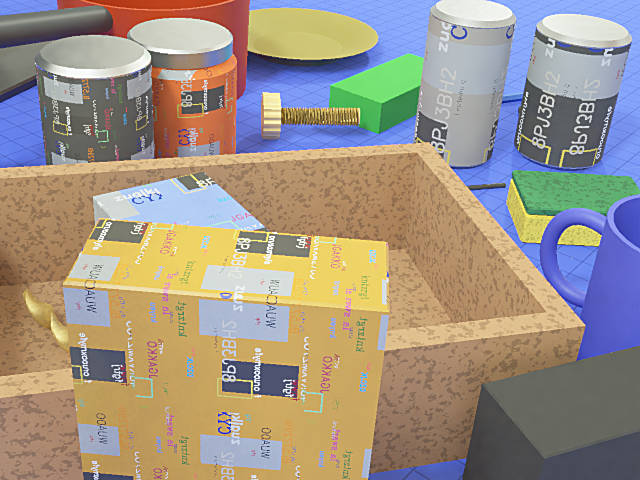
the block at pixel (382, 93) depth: 76.2 cm
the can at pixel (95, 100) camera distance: 55.4 cm
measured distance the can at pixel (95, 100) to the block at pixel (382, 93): 28.8 cm
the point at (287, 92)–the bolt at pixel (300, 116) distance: 10.7 cm
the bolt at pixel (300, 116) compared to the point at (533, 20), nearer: the bolt at pixel (300, 116)
